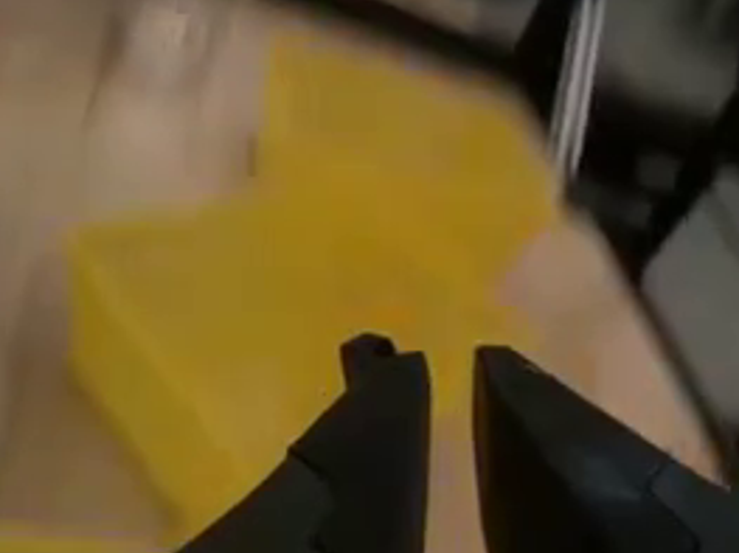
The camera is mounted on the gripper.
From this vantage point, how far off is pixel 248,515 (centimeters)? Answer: 6.6 centimetres.
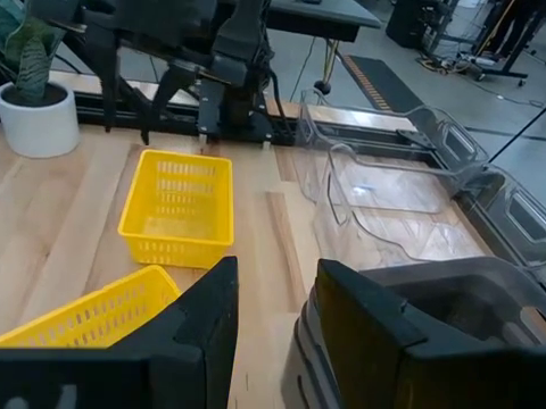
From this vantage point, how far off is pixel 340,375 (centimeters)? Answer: 8.8 centimetres.
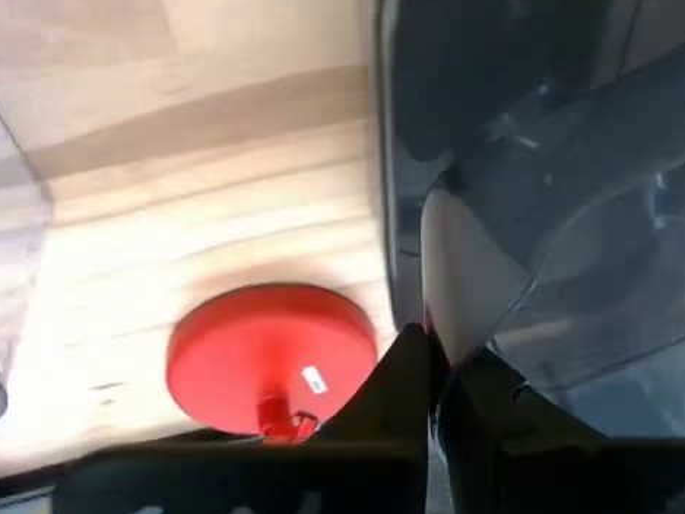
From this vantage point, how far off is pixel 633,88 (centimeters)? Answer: 24.1 centimetres.
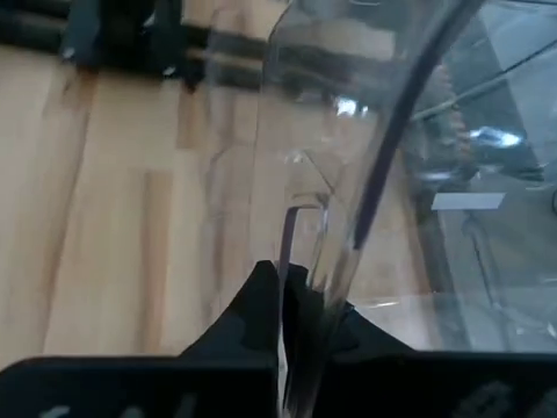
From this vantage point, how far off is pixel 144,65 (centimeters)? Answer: 41.3 centimetres.
